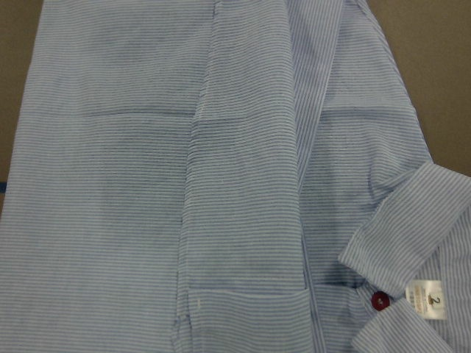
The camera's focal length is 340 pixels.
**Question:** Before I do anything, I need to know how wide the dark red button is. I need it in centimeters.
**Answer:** 1.3

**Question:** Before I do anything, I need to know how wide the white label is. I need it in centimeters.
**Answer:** 2.4

